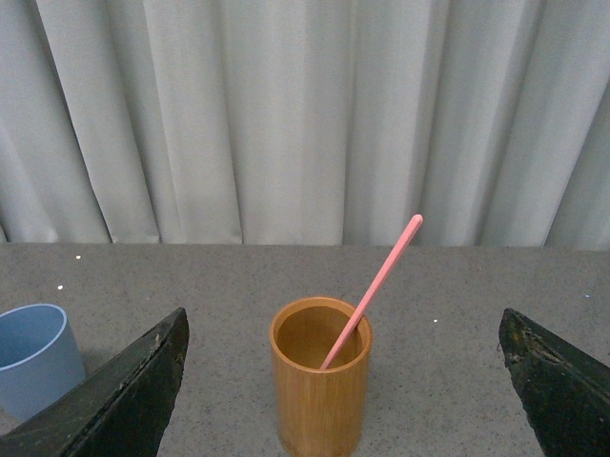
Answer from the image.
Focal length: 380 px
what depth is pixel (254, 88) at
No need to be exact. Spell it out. twenty-one inches
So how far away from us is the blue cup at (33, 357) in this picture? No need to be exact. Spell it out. twelve inches
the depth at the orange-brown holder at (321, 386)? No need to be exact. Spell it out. eleven inches
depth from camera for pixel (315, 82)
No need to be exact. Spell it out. twenty inches
